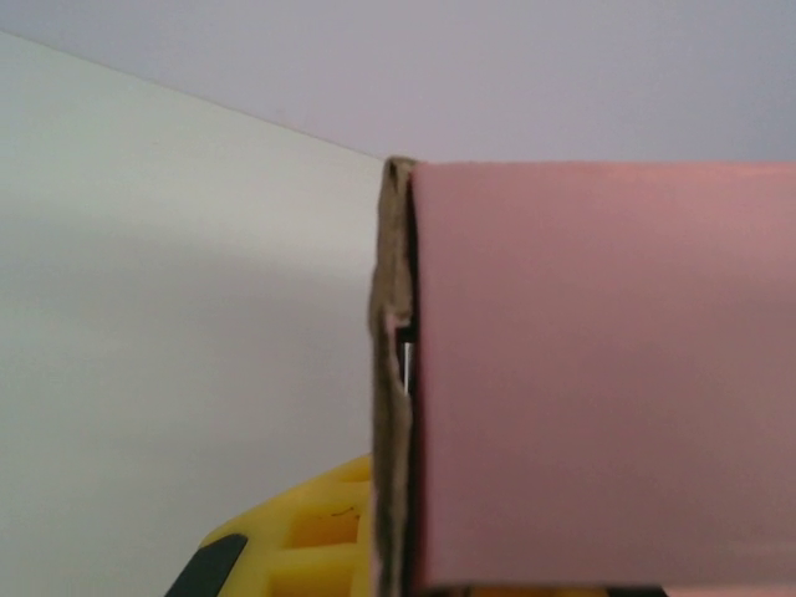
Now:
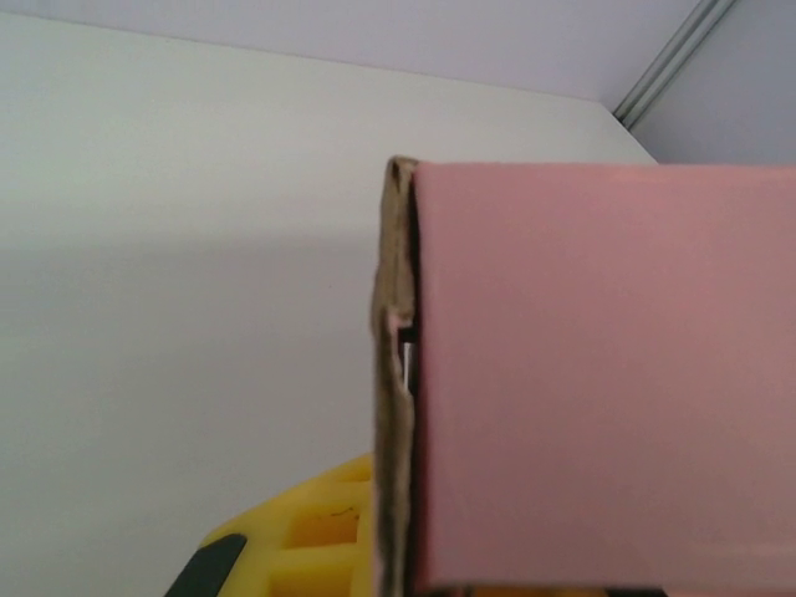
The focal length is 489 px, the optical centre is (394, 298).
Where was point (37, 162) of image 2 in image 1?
[243, 239]
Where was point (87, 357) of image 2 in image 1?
[241, 415]
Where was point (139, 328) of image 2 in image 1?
[287, 401]
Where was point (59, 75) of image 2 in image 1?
[274, 174]
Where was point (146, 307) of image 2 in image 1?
[296, 383]
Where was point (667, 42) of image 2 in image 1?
out of view
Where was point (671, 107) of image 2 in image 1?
out of view
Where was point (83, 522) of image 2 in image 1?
hidden
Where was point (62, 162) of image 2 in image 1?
[261, 243]
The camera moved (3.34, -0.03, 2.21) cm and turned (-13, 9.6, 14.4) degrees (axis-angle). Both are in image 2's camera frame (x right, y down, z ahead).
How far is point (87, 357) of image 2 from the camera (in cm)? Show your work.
In image 1: (241, 415)
Lens distortion: small
Without the rotation = (241, 415) rotated by (13, -9.6, -14.4) degrees = (175, 352)
Disparity in x = 175 - 87 = 88 px
Pixels from centre = 175 - 394 = -219 px
Depth = (focal length · move right - pixels from centre · move ahead) / disparity = (489 · 3.34 - (-219) · 2.21) / 88 = (1633.26 - (-483.99)) / 88 = 2117.25 / 88 = 24.1 cm
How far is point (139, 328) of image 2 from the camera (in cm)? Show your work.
In image 1: (287, 401)
Lens distortion: small
Without the rotation = (287, 401) rotated by (13, -9.6, -14.4) degrees = (218, 326)
Disparity in x = 218 - 139 = 79 px
Pixels from centre = 218 - 394 = -176 px
Depth = (focal length · move right - pixels from centre · move ahead) / disparity = (489 · 3.34 - (-176) · 2.21) / 79 = (1633.26 - (-388.96)) / 79 = 2022.22 / 79 = 25.6 cm
